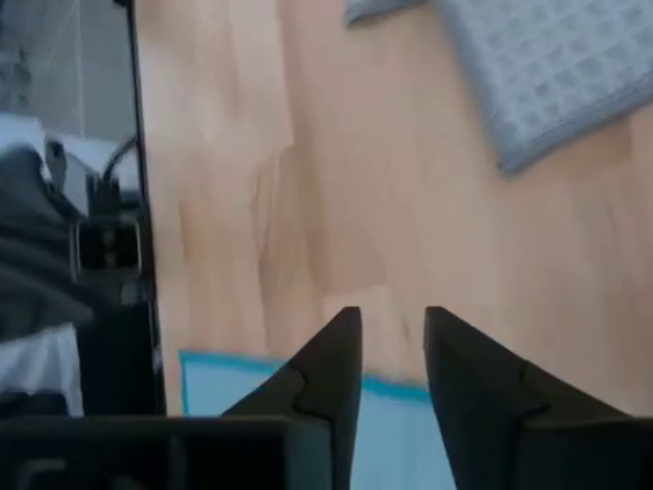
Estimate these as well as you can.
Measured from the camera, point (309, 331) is 0.216 m away.
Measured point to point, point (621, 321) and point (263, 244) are 0.176 m apart.
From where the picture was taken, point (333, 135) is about 0.204 m away.
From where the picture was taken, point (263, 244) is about 0.246 m away.
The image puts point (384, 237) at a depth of 0.180 m.
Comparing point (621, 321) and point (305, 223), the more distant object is point (305, 223).
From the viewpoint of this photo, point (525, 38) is 0.133 m away.
